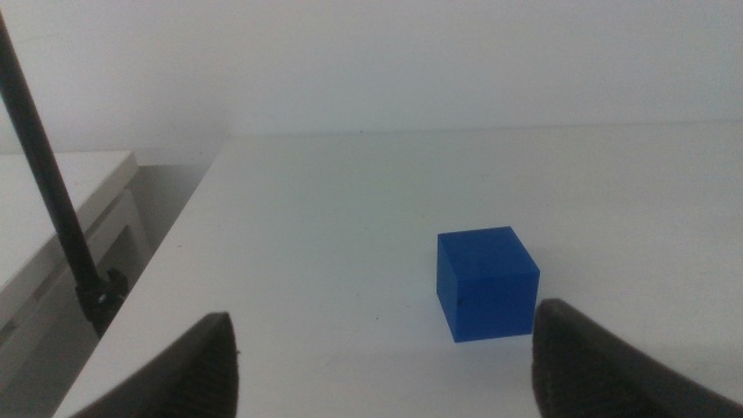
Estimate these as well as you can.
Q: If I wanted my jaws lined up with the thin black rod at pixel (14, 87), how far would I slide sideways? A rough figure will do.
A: Left by 0.27 meters
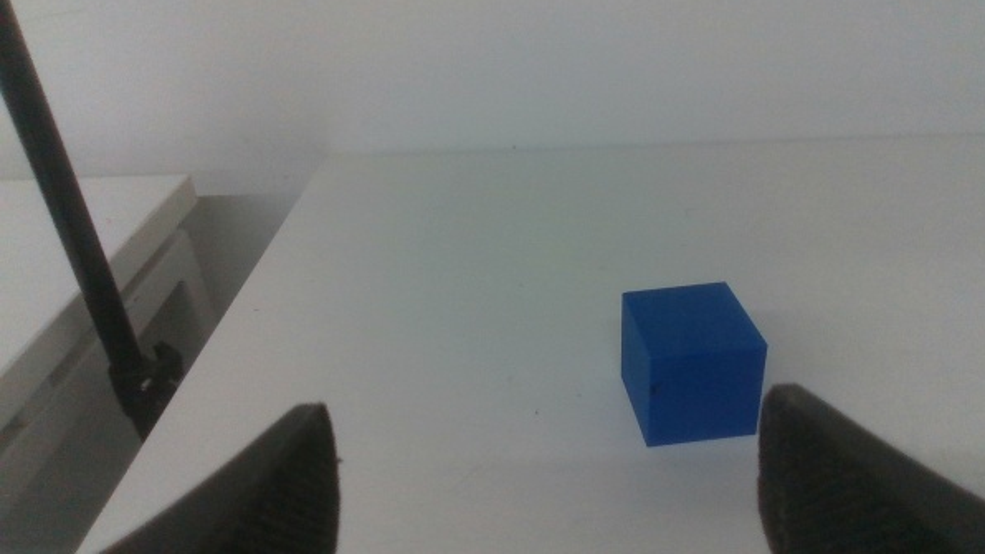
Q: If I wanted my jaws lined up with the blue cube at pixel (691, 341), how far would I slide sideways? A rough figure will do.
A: Right by 0.06 meters
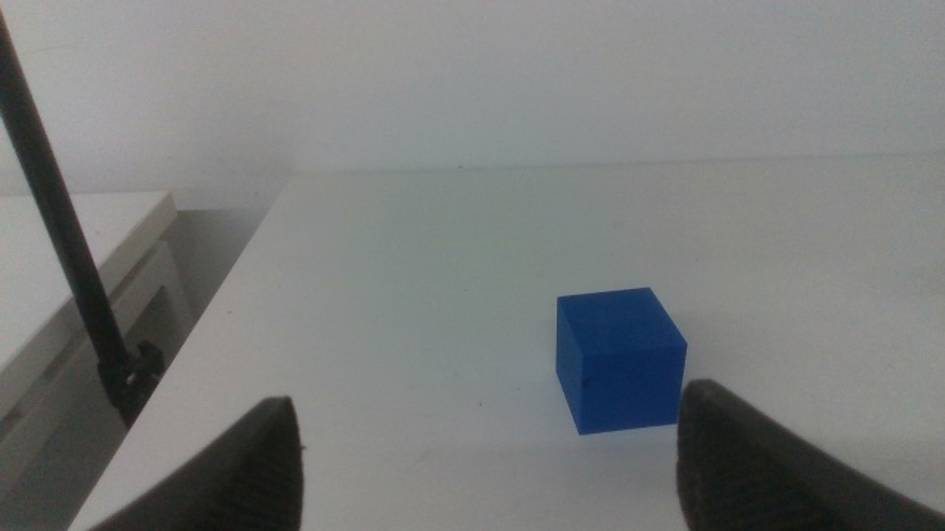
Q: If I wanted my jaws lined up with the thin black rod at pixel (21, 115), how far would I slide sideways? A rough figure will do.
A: Left by 0.27 meters
